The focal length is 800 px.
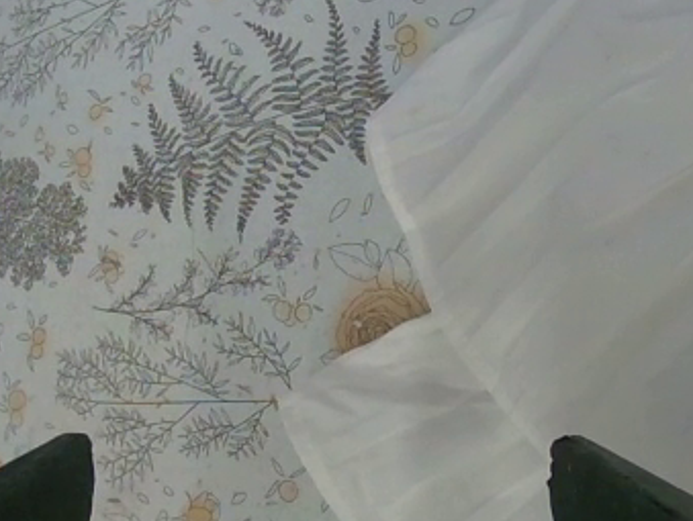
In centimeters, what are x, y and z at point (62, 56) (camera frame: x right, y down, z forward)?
(-15.2, -10.8, 43.6)

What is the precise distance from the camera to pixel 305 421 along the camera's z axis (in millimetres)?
299

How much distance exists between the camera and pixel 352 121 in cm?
34.6

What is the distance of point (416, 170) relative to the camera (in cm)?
31.0

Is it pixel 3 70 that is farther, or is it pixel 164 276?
pixel 3 70

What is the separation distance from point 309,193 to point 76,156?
14.4 centimetres

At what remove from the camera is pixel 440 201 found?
29.9 centimetres

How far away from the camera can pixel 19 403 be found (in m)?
0.412

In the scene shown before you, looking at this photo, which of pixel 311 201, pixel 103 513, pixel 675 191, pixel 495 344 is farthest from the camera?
pixel 103 513

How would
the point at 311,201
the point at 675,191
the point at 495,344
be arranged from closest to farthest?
the point at 675,191 → the point at 495,344 → the point at 311,201

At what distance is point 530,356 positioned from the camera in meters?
0.269

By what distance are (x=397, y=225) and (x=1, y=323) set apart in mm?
235

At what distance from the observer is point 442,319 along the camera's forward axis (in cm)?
29.4

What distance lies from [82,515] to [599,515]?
0.088 metres

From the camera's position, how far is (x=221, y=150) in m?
0.375

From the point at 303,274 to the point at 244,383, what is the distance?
0.180 ft

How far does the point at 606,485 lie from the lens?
4.59 inches

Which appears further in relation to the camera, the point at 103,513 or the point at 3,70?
the point at 3,70

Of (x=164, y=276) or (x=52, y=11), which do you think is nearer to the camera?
(x=164, y=276)

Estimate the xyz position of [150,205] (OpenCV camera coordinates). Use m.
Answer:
(-0.095, -0.026, 0.390)

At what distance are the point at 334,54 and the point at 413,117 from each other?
0.060 metres

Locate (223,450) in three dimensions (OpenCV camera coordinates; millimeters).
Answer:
(-55, 85, 348)

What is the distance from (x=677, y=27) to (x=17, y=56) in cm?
35.5
